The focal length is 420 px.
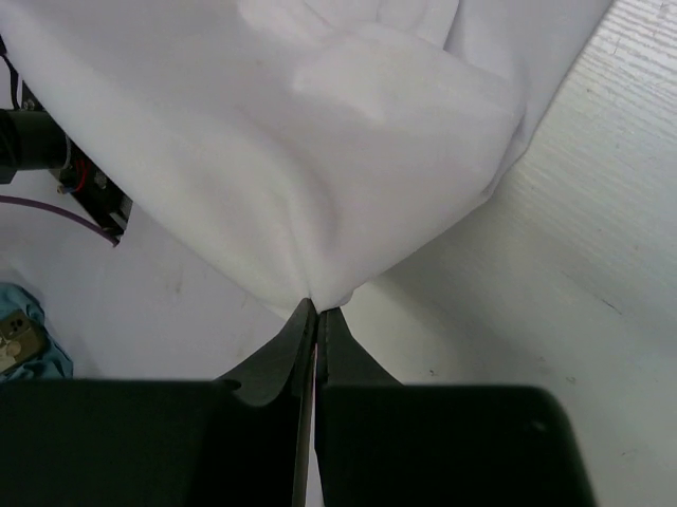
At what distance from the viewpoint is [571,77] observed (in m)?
0.209

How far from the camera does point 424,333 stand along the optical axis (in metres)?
0.290

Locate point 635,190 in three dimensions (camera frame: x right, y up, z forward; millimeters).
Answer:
(149, 35, 206)

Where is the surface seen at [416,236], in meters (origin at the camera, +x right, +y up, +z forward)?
(0.036, 0.011, 0.190)

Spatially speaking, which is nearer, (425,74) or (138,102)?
(138,102)

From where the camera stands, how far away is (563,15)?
204mm

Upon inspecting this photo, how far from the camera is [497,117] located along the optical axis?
216mm

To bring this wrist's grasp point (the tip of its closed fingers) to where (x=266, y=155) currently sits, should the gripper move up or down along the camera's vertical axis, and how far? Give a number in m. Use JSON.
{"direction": "up", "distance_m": 0.056}

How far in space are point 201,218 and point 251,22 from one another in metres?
0.166

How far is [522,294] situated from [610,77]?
0.122 meters

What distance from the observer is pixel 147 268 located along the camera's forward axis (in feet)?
1.483

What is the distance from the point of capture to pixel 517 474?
0.030m

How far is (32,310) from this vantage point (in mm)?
642

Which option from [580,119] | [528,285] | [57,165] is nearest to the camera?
[580,119]

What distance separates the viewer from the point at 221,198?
16.0cm

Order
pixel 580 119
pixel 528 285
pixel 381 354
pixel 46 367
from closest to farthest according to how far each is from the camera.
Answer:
1. pixel 580 119
2. pixel 528 285
3. pixel 381 354
4. pixel 46 367

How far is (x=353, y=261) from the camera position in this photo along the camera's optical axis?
15.1 centimetres

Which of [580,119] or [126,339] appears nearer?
[580,119]

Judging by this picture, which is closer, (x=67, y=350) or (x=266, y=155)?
(x=266, y=155)

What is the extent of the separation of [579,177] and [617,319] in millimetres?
80

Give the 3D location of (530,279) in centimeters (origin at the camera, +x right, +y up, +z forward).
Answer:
(11.3, -1.2, 24.3)

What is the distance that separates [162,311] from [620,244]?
425 millimetres

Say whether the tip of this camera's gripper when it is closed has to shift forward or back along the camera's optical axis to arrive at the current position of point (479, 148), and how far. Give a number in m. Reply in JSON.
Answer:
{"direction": "forward", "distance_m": 0.069}

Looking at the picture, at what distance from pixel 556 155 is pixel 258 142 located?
0.160 m

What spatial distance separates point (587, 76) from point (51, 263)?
661 mm

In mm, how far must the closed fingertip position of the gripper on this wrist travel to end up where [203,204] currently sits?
61

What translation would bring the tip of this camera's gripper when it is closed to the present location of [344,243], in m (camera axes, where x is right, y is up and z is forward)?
(0.008, 0.023, 0.004)
